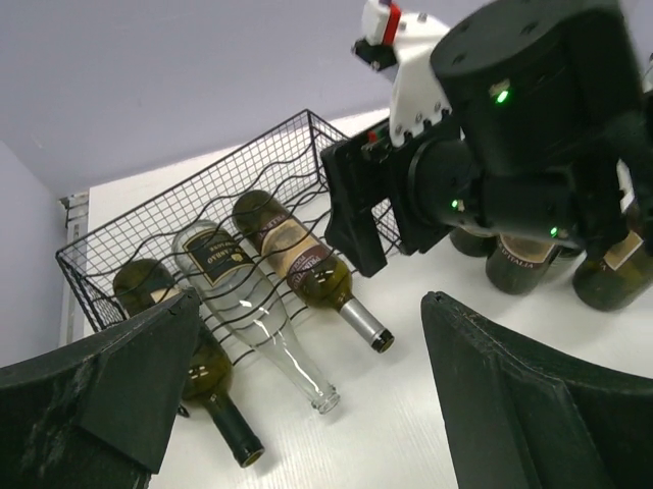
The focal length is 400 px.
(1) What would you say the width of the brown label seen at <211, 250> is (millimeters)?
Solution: I'd say 59 mm.
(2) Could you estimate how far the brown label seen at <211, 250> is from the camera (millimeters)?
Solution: Roughly 508 mm from the viewpoint.
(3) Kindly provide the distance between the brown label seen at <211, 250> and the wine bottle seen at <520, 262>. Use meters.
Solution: That's roughly 0.381 m.
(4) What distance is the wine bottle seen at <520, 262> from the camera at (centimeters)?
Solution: I'd say 47.7 cm.
